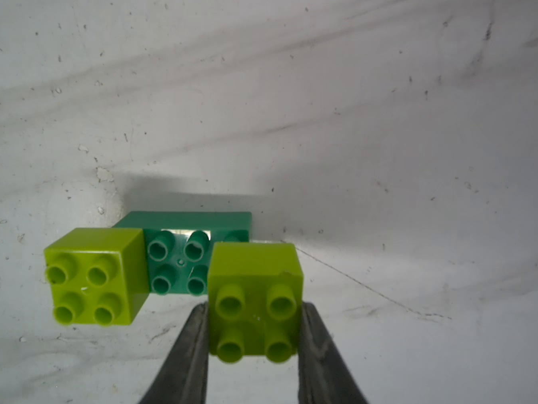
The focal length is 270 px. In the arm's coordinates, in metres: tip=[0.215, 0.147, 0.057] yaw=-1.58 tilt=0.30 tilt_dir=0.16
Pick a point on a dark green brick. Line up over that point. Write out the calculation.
Dark green brick: at (172, 272)
Going straight down, the gripper lands at: (258, 319)
Offset right in the image ≈ -0.040 m
Offset up in the image ≈ 0.002 m
Image right, in the arm's axes = (cos(yaw), sin(yaw)) = (cos(-1.58), sin(-1.58)) = (-0.009, -1.000)
Image up, in the arm's axes = (-sin(yaw), cos(yaw)) = (1.000, -0.009)
Move = offset right × image right + offset up × image up = -0.040 × (-0.009, -1.000) + 0.002 × (1.000, -0.009) = (0.002, 0.040) m
Goal = tip + move = (0.215, 0.147) + (0.002, 0.040) = (0.217, 0.187) m
Distance to move = √(0.002² + 0.040²) = 0.040 m
Lined up already (within 0.02 m)? 0.040 ≥ 0.02, so no
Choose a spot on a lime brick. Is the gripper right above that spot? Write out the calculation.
Lime brick: at (254, 276)
Going straight down, the gripper lands at: (258, 319)
Offset right in the image ≈ -0.001 m
Offset up in the image ≈ 0.020 m
Image right, in the arm's axes = (cos(yaw), sin(yaw)) = (cos(-1.58), sin(-1.58)) = (-0.009, -1.000)
Image up, in the arm's axes = (-sin(yaw), cos(yaw)) = (1.000, -0.009)
Move = offset right × image right + offset up × image up = -0.001 × (-0.009, -1.000) + 0.020 × (1.000, -0.009) = (0.020, 0.001) m
Goal = tip + move = (0.215, 0.147) + (0.020, 0.001) = (0.235, 0.148) m
Distance to move = √(0.020² + 0.001²) = 0.02002 m
Lined up (within 0.02 m)? 0.02002 ≥ 0.02, so no
